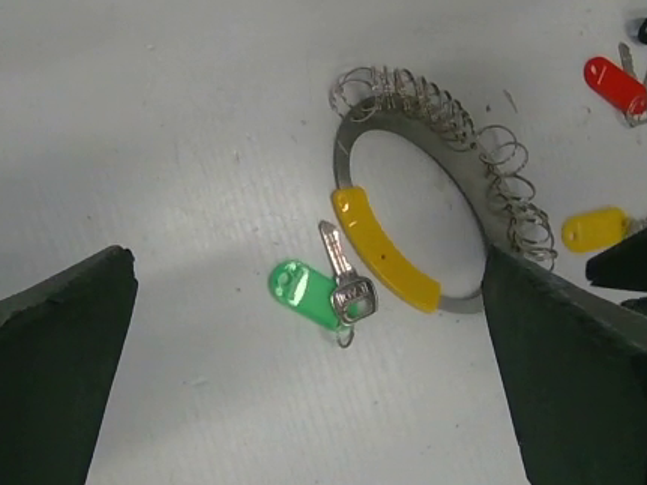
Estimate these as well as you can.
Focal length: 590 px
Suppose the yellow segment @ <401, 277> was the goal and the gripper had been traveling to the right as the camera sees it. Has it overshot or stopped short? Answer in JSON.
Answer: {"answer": "stopped short"}
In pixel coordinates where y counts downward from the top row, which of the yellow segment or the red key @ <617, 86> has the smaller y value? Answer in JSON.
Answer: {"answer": "the red key"}
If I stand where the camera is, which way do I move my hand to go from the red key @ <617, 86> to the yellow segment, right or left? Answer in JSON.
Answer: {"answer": "left"}
